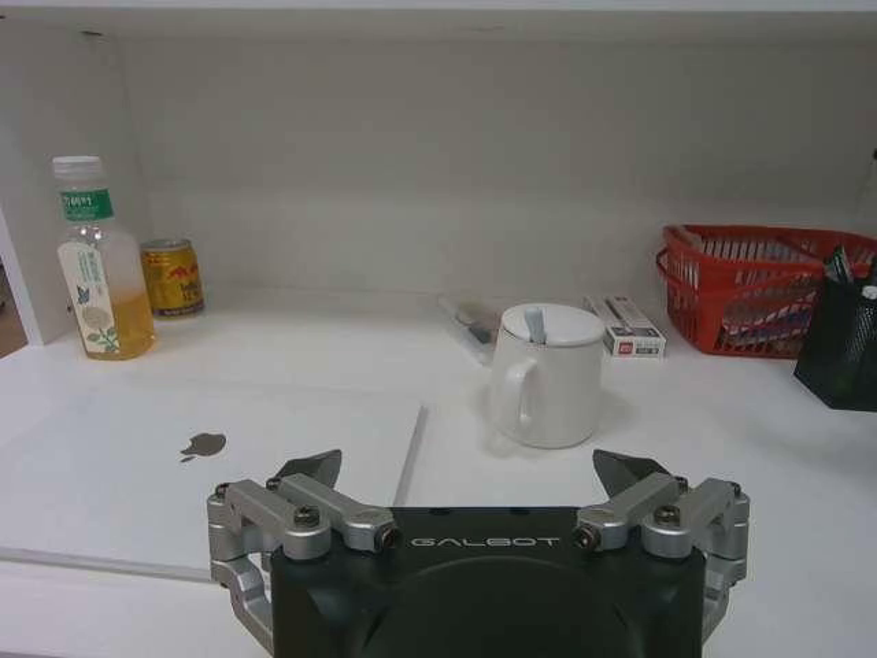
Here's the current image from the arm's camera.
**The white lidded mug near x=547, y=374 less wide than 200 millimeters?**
Yep

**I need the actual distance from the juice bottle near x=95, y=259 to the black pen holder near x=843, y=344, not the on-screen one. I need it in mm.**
717 millimeters

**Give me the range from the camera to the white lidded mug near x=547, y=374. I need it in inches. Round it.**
16 inches

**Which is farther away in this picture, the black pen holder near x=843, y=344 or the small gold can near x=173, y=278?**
The small gold can

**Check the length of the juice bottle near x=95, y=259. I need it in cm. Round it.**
20 centimeters

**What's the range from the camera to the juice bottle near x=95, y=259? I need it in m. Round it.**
0.52 meters

